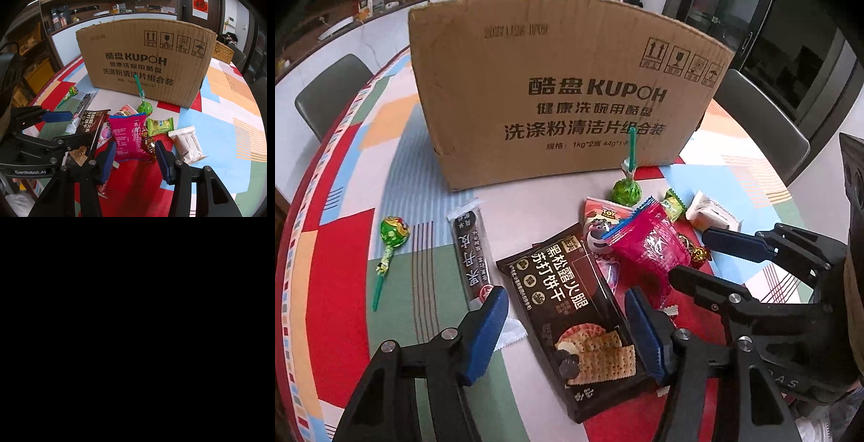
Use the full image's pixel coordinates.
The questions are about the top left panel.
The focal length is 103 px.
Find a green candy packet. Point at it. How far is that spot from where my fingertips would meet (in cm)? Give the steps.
Where the fingertips would meet: at (135, 143), depth ≈ 12.9 cm
Green candy packet: at (160, 126), depth ≈ 15.6 cm
Ahead = object depth - fingertip depth = 15.6 - 12.9 = 2.7 cm
Right of the fingertips ≈ 3.8 cm
Down from the fingertips ≈ -1.9 cm
Straight-line distance = √(ahead² + right² + down²) = √(2.7² + 3.8² + (-1.9)²) = 5.0 cm
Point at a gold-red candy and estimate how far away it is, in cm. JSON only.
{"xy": [150, 143], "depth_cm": 13.6}
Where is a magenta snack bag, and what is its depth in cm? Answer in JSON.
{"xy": [130, 136], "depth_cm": 13.0}
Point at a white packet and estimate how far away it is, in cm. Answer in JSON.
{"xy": [188, 145], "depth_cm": 12.1}
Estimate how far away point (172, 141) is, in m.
0.152
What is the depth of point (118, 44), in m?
0.126
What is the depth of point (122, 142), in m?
0.128
